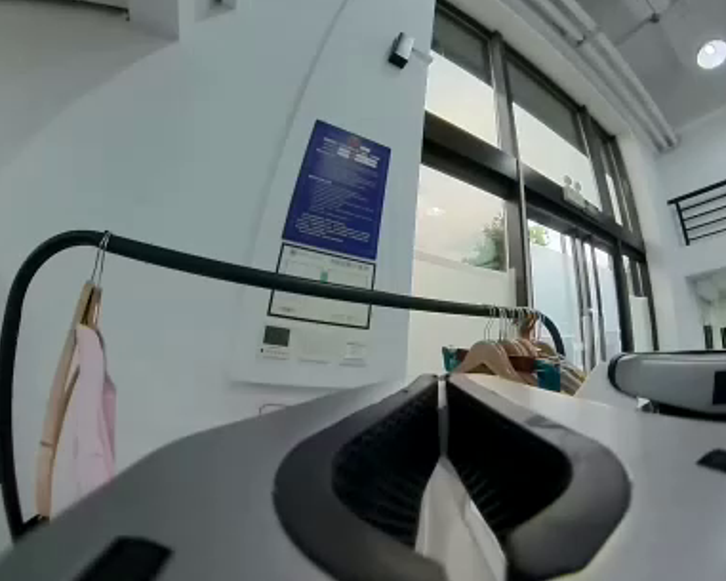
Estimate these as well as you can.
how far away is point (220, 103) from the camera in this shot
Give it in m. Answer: 0.816
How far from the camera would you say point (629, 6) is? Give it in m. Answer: 1.422
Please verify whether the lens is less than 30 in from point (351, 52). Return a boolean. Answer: false
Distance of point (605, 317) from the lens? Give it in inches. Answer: 81.0
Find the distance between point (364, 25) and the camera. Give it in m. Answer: 1.058
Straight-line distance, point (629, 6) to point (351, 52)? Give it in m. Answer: 3.980
